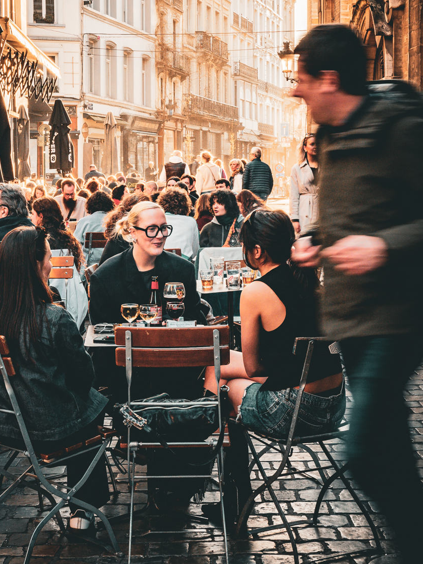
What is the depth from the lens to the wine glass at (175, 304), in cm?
549.2
